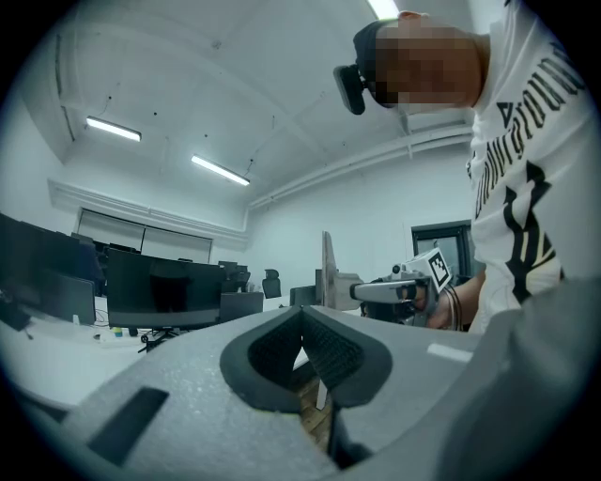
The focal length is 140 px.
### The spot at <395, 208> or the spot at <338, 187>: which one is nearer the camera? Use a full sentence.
The nearer to the camera, of the spot at <395, 208> and the spot at <338, 187>, is the spot at <395, 208>.

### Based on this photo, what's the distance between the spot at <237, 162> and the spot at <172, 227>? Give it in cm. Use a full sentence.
The straight-line distance between the spot at <237, 162> and the spot at <172, 227> is 232 cm.

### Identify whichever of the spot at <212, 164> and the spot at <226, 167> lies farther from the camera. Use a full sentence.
In terms of distance to the camera, between the spot at <212, 164> and the spot at <226, 167> the larger belongs to the spot at <226, 167>.

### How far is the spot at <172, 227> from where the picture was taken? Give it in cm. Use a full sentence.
Measured from the camera, the spot at <172, 227> is 285 cm away.

